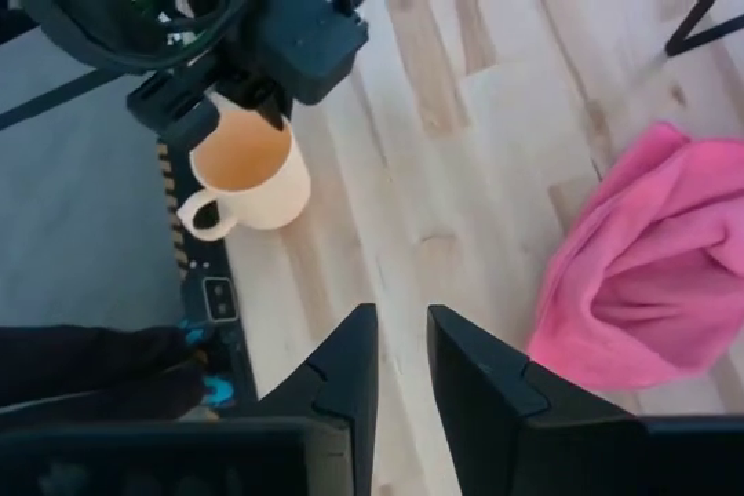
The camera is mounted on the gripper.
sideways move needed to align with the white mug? 12.6 cm left.
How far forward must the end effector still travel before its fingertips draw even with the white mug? About 32.8 cm.
